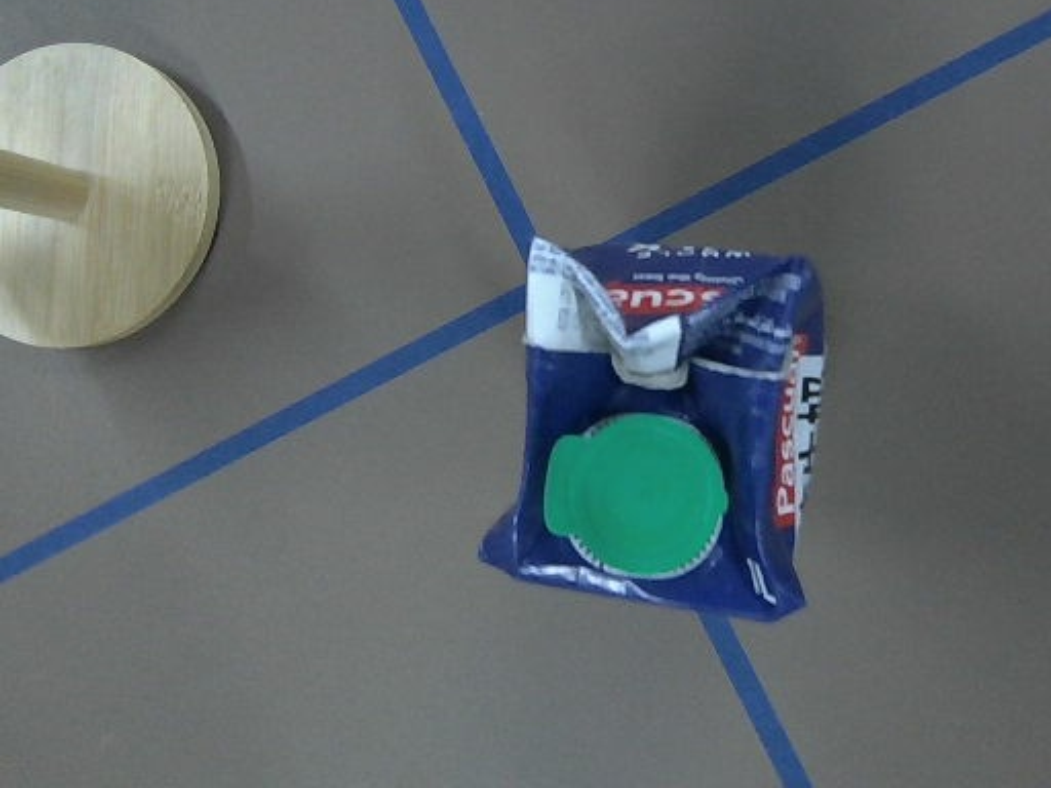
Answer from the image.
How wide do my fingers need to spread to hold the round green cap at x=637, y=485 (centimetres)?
~3.5 cm
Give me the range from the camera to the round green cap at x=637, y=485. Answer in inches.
~7.3 in
